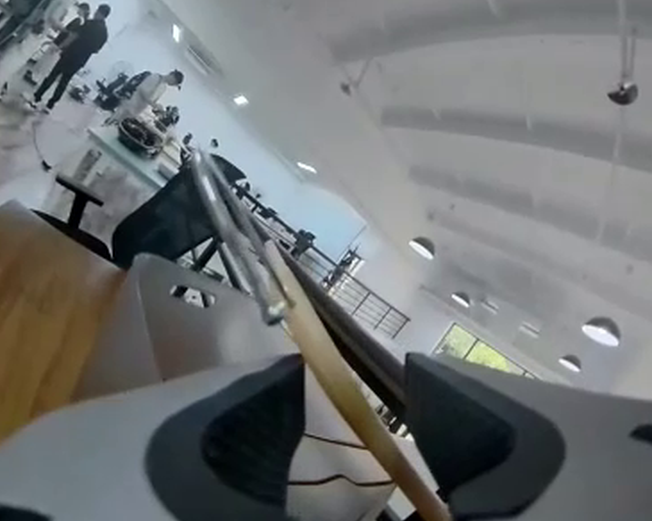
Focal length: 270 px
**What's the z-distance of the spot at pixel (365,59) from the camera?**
310.0 centimetres.

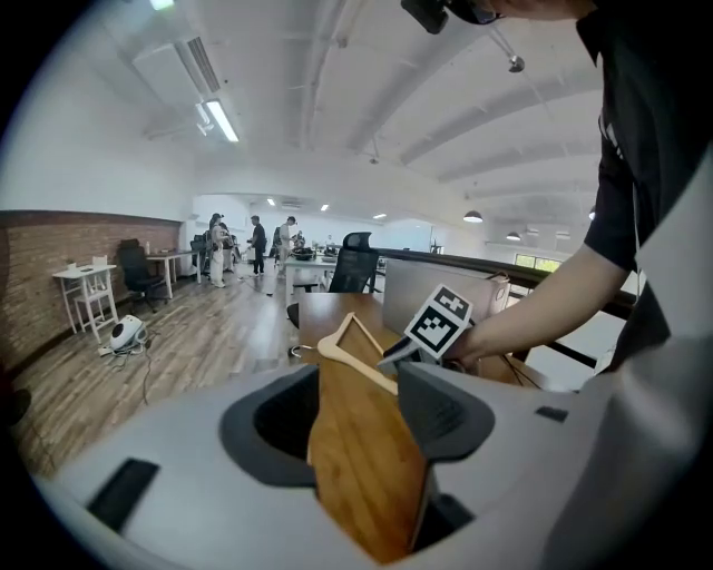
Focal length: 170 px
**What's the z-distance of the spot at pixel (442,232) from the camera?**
507.7 centimetres.

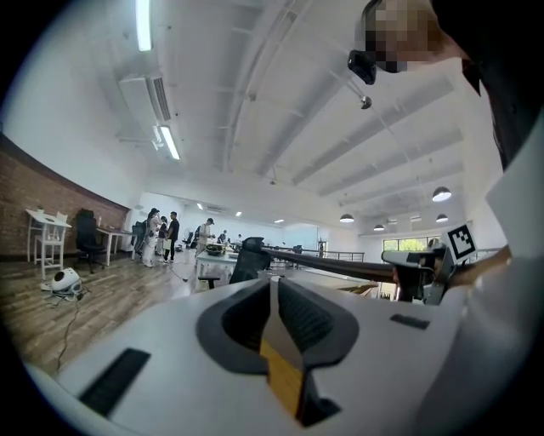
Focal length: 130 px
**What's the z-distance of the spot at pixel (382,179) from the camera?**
366.0 centimetres.

